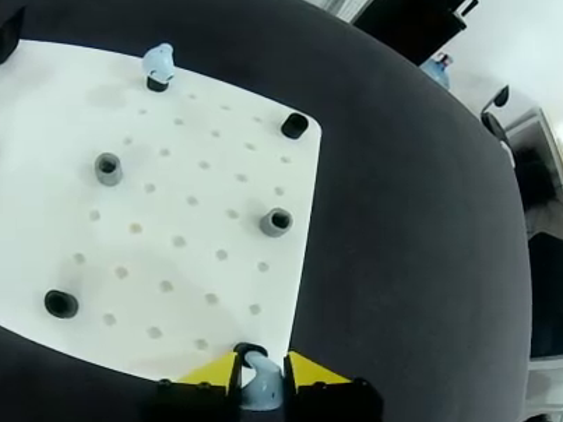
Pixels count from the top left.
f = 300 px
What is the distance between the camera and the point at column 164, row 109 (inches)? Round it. 6in
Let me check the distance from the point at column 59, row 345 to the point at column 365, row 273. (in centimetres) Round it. 16cm
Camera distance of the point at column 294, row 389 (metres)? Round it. 0.08m
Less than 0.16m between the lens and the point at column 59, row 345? Yes
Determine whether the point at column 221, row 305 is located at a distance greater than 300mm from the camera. No
